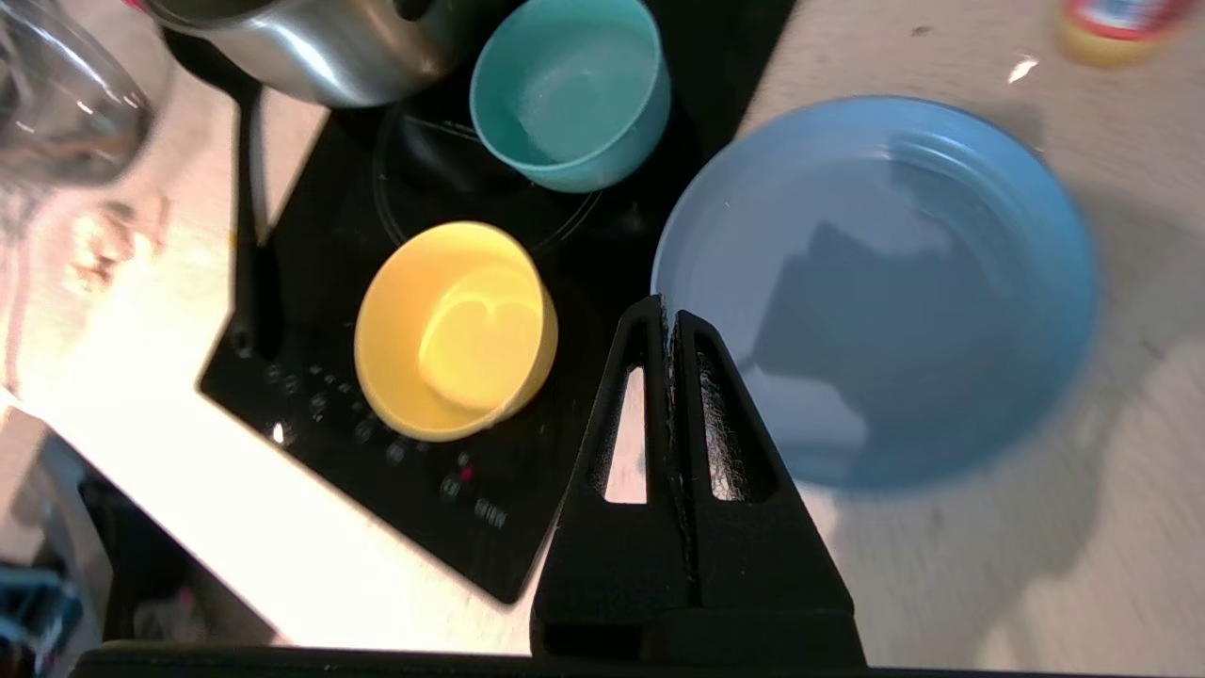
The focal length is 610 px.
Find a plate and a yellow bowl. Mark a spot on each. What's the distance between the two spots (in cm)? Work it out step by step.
Plate: pixel (875, 292), depth ≈ 30.7 cm
Yellow bowl: pixel (457, 330), depth ≈ 37.7 cm
Offset in the image plane ≈ 22.8 cm
Depth offset = 37.7 - 30.7 = 7.0 cm
Straight-line distance = √(offset in the image plane² + depth offset²) = √(22.8² + 7.0²) = 23.9 cm
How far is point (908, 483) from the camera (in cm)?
27.2
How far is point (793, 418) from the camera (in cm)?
30.4
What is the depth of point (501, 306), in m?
0.368
